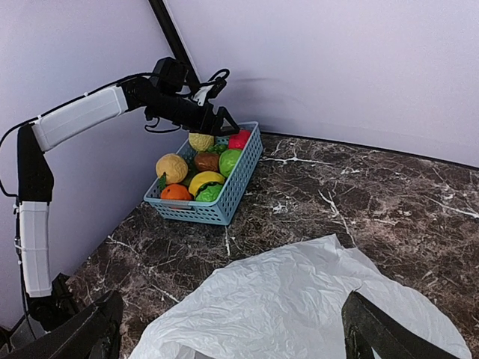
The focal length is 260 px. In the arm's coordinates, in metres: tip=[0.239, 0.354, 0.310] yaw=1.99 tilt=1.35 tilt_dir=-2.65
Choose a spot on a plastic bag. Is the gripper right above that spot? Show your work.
Plastic bag: at (272, 306)
Where the gripper would land: (272, 348)
Offset right in the image ≈ 0.001 m
Offset up in the image ≈ 0.034 m
Image right, in the arm's axes = (cos(yaw), sin(yaw)) = (cos(1.99), sin(1.99)) = (-0.407, 0.913)
Image up, in the arm's axes = (-sin(yaw), cos(yaw)) = (-0.913, -0.407)
Move = offset right * image right + offset up * image up = 0.001 * (-0.407, 0.913) + 0.034 * (-0.913, -0.407) = (-0.031, -0.013) m
Target = tip + move = (0.239, 0.354) + (-0.031, -0.013) = (0.208, 0.341) m
Distance to move = sqrt((-0.031)^2 + (-0.013)^2) = 0.034 m
Lined up (within 0.02 m)? 0.034 >= 0.02, so no
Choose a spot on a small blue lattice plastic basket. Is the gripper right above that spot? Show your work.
Small blue lattice plastic basket: at (218, 212)
Where the gripper would land: (272, 348)
Offset right in the image ≈ -0.115 m
Offset up in the image ≈ 0.314 m
Image right, in the arm's axes = (cos(yaw), sin(yaw)) = (cos(1.99), sin(1.99)) = (-0.407, 0.913)
Image up, in the arm's axes = (-sin(yaw), cos(yaw)) = (-0.913, -0.407)
Move = offset right * image right + offset up * image up = -0.115 * (-0.407, 0.913) + 0.314 * (-0.913, -0.407) = (-0.240, -0.233) m
Target = tip + move = (0.239, 0.354) + (-0.240, -0.233) = (-0.001, 0.121) m
Distance to move = sqrt((-0.240)^2 + (-0.233)^2) = 0.334 m
Lined up (within 0.02 m)? 0.334 >= 0.02, so no
